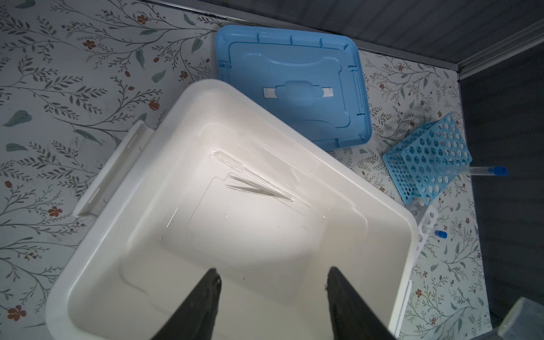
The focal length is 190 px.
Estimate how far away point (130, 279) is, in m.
0.213
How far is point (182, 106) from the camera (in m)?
0.179
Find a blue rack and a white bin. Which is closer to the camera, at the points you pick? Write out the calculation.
Blue rack: at (433, 149), depth ≈ 44.9 cm
White bin: at (231, 197), depth ≈ 35.2 cm
Depths: 35.2 < 44.9
Closer: white bin
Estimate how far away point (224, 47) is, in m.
0.371
